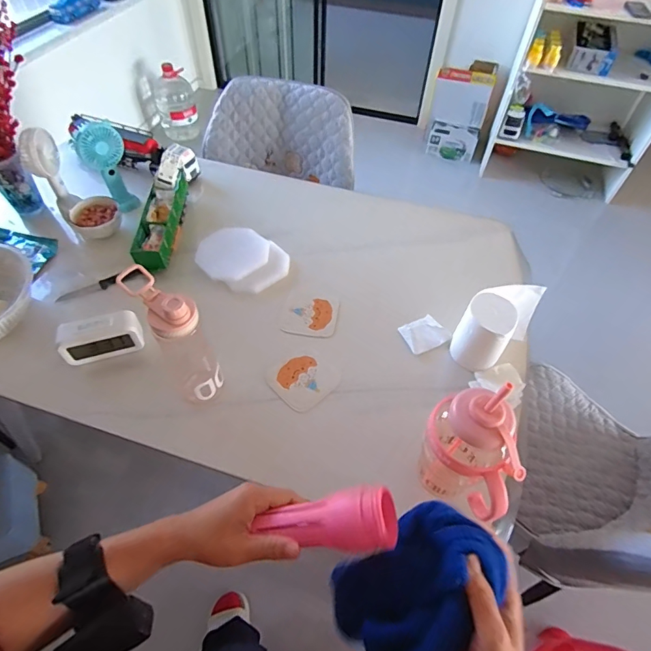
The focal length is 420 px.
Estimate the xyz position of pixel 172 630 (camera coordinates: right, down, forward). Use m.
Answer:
(-0.401, 0.801, 1.117)

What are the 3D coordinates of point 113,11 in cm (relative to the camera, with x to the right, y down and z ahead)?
(-100.0, -148.4, 200.6)

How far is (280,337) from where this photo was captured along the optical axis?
82.9 cm

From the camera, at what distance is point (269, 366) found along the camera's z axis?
0.789m

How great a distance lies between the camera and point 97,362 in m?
0.797

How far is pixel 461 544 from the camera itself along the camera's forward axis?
32.6 cm

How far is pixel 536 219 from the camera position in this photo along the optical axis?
2378 millimetres

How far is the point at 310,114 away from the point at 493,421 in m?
0.989

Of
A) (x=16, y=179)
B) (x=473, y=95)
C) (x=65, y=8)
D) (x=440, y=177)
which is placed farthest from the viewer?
(x=440, y=177)

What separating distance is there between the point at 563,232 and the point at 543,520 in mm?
1924

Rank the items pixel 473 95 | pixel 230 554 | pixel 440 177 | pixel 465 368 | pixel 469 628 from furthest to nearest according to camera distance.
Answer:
pixel 440 177
pixel 473 95
pixel 465 368
pixel 230 554
pixel 469 628

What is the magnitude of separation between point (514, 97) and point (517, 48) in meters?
0.364

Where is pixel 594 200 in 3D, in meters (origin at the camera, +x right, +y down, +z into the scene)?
(1.400, -0.649, 2.215)

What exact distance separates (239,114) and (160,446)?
93.4cm

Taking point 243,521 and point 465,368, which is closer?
point 243,521

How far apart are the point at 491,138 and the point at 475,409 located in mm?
2172

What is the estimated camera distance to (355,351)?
0.814m

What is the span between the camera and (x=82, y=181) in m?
1.246

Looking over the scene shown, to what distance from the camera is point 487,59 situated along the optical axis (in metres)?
2.188

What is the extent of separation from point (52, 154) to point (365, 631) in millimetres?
1073

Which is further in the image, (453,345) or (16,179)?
(16,179)

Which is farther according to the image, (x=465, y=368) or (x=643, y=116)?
(x=643, y=116)

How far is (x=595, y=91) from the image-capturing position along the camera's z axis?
2.095 m
